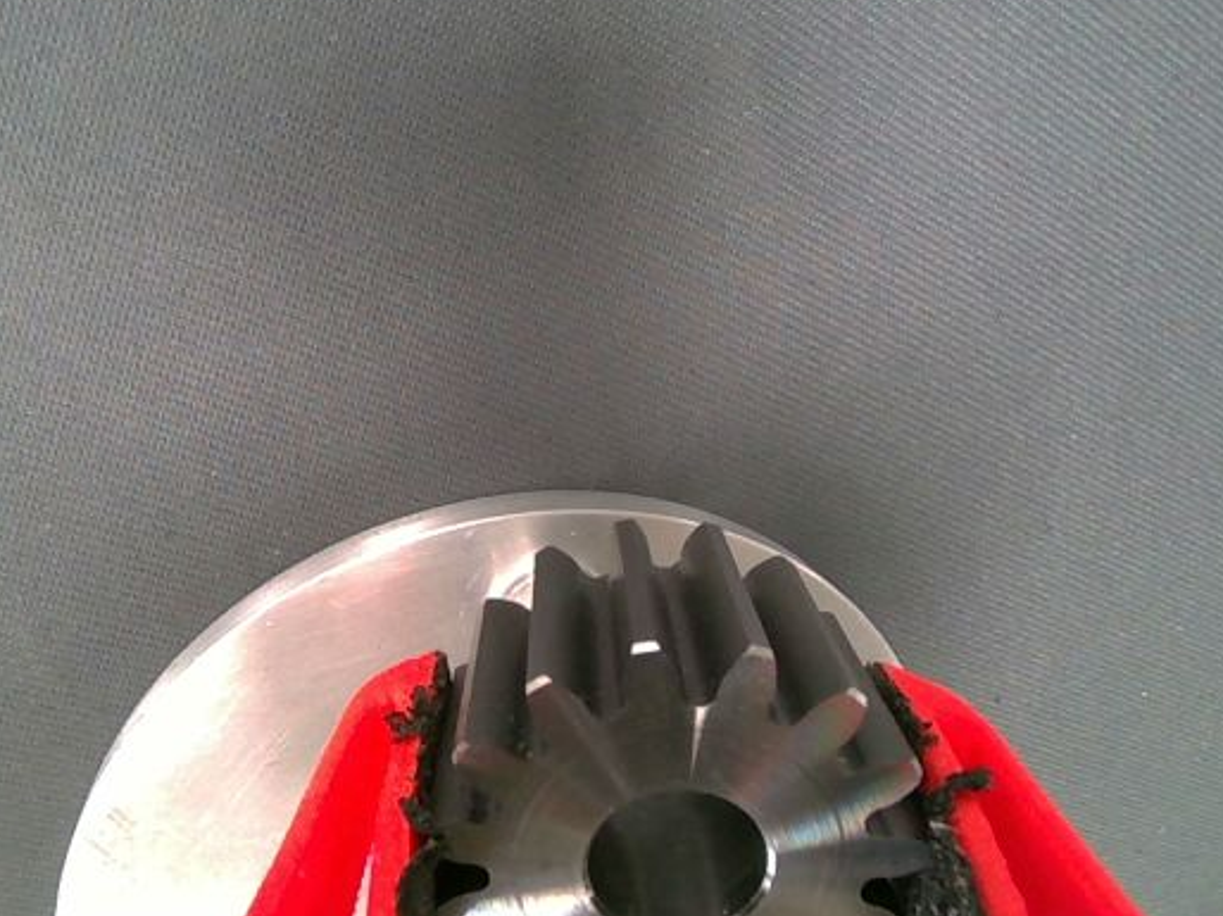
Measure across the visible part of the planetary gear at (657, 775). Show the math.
Physical size ~ 3.9 cm
Opposite edges: (441, 775), (919, 775)
Size in the image = 919 - 441 = 478 px
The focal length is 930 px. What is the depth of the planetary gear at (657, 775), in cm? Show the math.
Depth = focal length * physical size / size in the image = 930 * 3.9 / 478 = 7.6 cm
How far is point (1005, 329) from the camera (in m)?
0.129
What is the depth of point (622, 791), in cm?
7.4
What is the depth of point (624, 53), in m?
0.106
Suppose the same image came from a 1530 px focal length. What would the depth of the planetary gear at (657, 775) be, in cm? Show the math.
Depth = focal length * physical size / size in the image = 1530 * 3.9 / 478 = 12.5 cm
